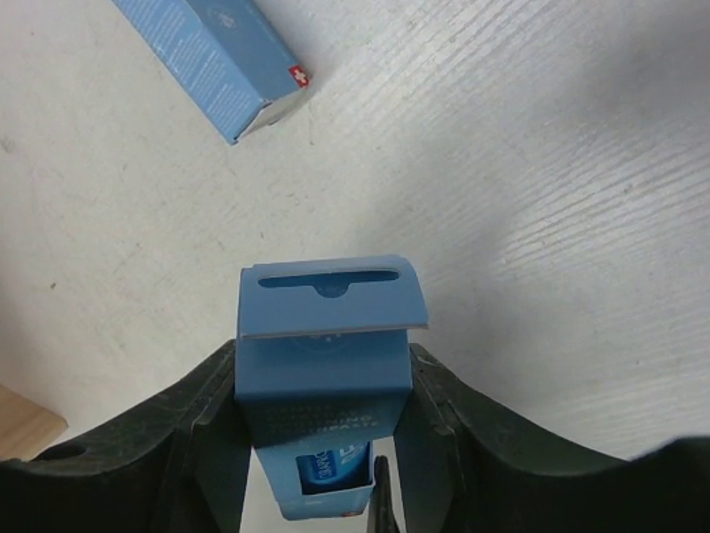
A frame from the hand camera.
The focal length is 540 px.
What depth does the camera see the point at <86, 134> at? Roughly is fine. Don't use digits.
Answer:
thirty-four centimetres
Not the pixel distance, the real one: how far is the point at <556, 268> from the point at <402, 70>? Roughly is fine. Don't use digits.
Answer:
eleven centimetres
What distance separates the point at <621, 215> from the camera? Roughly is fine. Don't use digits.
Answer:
twenty-two centimetres
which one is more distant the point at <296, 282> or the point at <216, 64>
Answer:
the point at <216, 64>
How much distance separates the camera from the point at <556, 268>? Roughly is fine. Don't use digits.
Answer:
twenty-four centimetres
